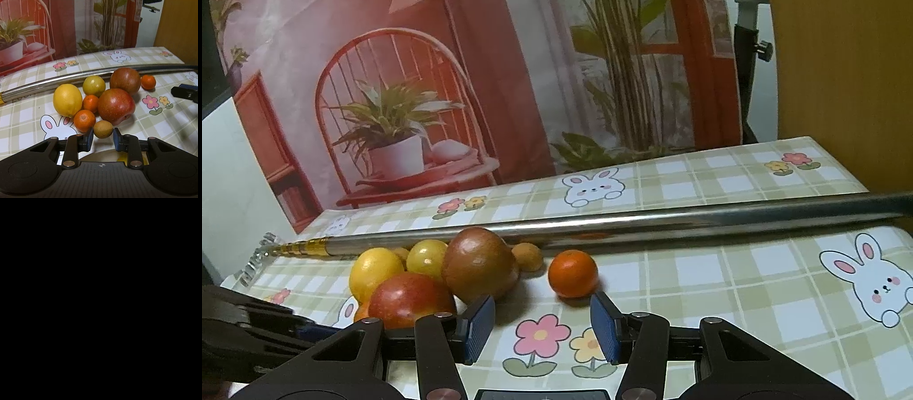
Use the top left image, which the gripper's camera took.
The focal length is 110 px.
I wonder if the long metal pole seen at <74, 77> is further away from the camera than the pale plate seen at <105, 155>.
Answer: yep
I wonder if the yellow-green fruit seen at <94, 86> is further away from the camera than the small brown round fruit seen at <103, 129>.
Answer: yep
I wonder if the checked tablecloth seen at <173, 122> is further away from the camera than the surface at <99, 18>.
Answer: nope
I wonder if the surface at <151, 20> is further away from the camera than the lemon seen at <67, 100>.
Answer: yep
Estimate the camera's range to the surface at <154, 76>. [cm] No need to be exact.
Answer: 31 cm
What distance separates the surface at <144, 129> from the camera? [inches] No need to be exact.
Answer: 8 in
